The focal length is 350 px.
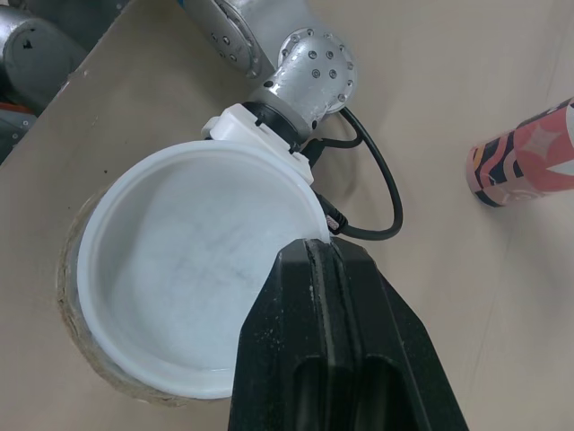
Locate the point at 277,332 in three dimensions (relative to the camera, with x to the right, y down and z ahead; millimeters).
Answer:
(-2, 20, 60)

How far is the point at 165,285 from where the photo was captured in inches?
3.94

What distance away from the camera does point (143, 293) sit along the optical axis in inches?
3.78

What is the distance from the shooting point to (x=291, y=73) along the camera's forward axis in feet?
0.68

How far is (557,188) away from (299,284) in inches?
11.53

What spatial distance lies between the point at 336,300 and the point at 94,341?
0.198 feet

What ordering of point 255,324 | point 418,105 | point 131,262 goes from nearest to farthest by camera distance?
point 255,324
point 131,262
point 418,105

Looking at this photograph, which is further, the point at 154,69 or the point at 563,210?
the point at 563,210

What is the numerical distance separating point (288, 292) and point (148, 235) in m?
0.05

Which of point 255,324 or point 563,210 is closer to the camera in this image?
point 255,324

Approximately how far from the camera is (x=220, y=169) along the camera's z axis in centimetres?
10.2

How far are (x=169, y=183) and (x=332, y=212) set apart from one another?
109mm

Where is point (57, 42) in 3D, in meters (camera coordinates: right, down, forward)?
(-0.207, -0.156, 0.311)

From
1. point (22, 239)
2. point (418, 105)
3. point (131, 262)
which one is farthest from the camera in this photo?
point (418, 105)

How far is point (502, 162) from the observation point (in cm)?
29.0

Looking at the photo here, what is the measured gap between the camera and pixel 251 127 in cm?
16.9

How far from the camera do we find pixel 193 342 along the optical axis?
97 millimetres

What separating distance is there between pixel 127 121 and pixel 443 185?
0.861 ft

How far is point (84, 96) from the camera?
9.11 inches

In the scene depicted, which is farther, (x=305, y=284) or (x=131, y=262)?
(x=131, y=262)

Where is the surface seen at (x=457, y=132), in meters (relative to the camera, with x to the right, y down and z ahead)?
(0.161, -0.079, 0.328)

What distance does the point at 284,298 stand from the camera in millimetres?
65

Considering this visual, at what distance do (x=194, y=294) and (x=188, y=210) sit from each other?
0.03 meters
